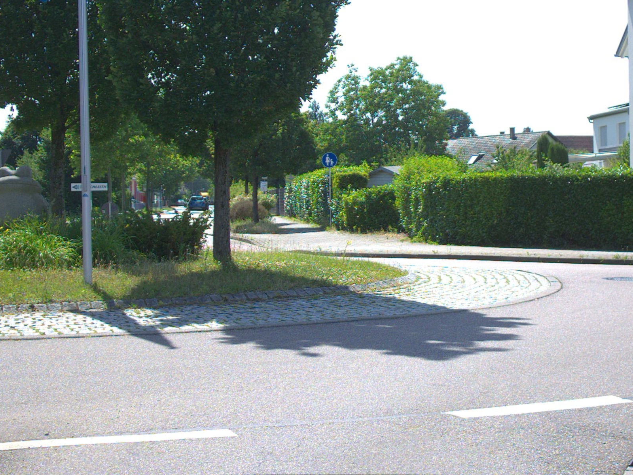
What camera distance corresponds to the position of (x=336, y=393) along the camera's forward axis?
10.3m

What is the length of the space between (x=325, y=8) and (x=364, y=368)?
8.97 metres

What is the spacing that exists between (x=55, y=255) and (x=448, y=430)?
35.9 feet

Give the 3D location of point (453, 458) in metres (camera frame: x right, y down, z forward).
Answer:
(0.81, 1.31, 8.05)

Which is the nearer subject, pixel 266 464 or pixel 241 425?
pixel 266 464

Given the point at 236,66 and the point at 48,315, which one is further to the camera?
the point at 236,66

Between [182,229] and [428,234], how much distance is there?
73.5ft

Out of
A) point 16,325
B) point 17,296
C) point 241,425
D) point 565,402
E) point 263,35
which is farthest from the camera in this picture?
point 263,35

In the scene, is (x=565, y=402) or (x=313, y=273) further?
(x=313, y=273)

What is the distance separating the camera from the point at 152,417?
9332 mm

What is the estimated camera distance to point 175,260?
20385mm

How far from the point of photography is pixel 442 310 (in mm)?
16269

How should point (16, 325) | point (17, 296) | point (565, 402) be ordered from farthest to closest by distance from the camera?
point (17, 296), point (16, 325), point (565, 402)

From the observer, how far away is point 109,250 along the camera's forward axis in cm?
1968

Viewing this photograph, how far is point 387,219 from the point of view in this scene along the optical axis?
48327mm

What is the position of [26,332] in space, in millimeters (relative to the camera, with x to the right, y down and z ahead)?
(-2983, 969, 13983)

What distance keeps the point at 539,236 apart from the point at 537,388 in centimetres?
2597

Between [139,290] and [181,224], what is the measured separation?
414cm

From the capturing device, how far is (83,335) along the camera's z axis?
1371cm

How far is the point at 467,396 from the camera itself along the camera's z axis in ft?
33.2

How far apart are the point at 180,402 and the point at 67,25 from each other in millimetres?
15711

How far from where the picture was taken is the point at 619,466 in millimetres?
8006

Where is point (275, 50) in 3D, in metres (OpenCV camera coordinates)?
(-0.54, -2.47, 18.02)
